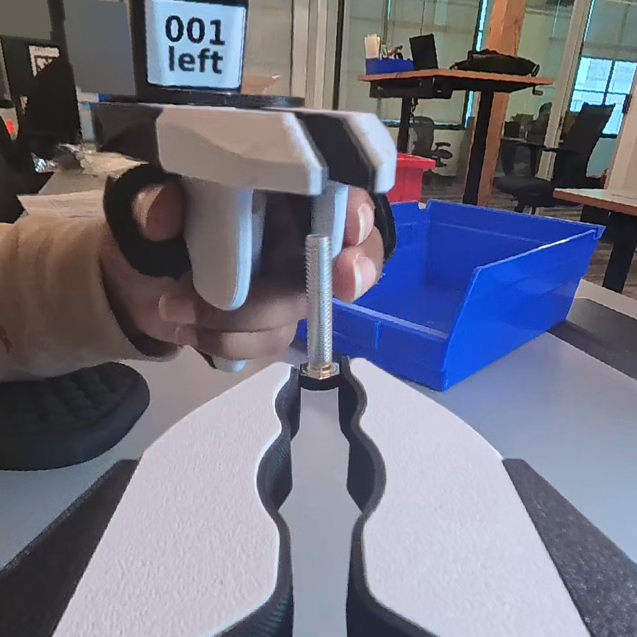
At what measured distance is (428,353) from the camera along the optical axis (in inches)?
16.68

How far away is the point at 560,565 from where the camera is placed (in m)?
0.072

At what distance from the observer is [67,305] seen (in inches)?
11.12

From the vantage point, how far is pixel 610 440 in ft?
1.239

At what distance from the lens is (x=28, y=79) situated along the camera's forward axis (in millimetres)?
2845

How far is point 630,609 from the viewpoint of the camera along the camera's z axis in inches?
2.56

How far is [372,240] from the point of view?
0.651ft
